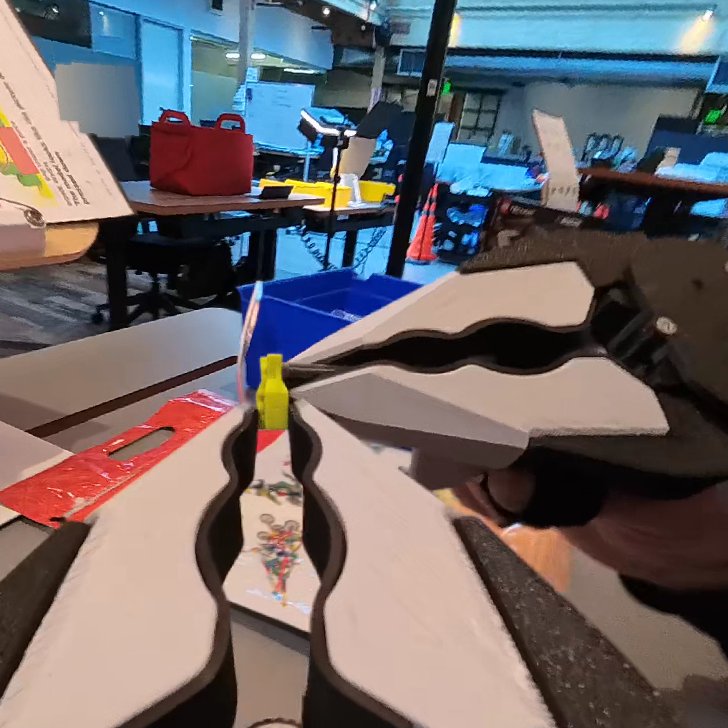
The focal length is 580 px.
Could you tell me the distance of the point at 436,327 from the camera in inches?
6.67

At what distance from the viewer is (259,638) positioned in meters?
0.284

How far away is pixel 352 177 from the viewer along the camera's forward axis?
3658mm

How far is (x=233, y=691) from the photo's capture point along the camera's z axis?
0.233ft

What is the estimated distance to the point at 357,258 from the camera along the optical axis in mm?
4543

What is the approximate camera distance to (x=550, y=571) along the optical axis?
0.374 m

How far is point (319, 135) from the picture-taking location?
125.16 inches

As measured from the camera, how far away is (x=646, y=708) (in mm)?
66

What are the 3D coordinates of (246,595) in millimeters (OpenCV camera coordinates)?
(-67, 129, 298)

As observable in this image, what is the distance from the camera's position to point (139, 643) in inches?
2.56

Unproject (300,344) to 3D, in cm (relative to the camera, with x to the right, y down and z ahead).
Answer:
(-6.5, -1.6, 55.1)

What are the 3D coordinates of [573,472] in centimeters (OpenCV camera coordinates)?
(5.7, 3.1, 16.8)
